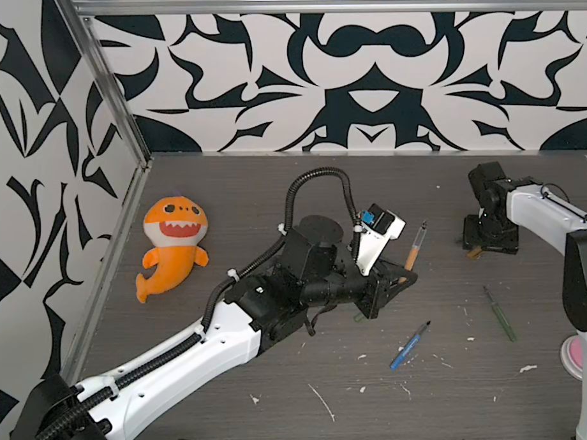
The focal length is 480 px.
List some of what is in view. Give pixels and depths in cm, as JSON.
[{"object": "blue pen", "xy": [409, 345], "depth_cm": 91.2}, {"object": "orange shark plush toy", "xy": [175, 226], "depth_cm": 98.8}]
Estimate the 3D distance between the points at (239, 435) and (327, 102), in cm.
74.6
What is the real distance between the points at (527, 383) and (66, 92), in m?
1.05
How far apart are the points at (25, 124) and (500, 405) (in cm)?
97.0
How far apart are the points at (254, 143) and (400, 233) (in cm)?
71.0
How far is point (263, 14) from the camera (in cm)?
100.4
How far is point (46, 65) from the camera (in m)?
0.91
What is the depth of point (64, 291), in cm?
94.4
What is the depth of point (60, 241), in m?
0.95
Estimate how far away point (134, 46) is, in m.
1.06
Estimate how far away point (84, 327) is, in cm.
99.3
